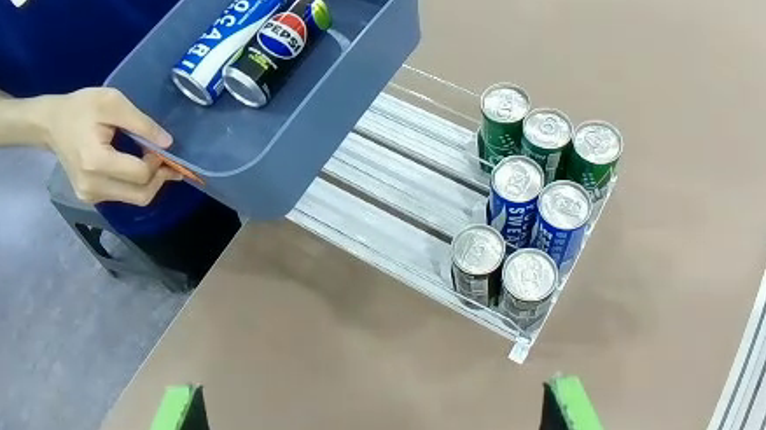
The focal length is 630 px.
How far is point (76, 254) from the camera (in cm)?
184.4
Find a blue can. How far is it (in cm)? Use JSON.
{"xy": [196, 74], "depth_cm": 56.5}
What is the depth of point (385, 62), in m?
0.550
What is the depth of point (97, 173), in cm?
48.9
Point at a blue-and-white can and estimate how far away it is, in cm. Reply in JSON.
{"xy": [562, 201], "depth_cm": 57.7}
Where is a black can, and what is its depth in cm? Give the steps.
Position in the image: (298, 25)
Opposite edges: (259, 32), (296, 64)
Span in pixels = sqrt((296 - 259)**2 + (64 - 32)**2) = 49 px
Real span ~ 4.7 cm
Distance = focal length * real span / span in pixels = 630 * 4.7 / 49 = 60.4 cm
